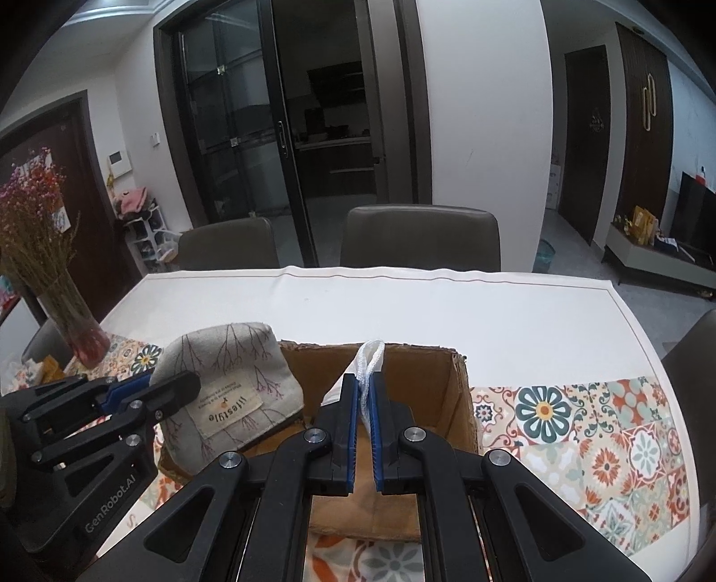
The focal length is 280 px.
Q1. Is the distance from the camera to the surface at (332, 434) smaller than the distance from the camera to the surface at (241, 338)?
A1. yes

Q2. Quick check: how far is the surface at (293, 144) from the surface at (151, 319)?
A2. 1219 mm

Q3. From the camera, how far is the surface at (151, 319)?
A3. Depth: 573 mm.

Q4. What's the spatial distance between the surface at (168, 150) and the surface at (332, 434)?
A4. ~2064 mm

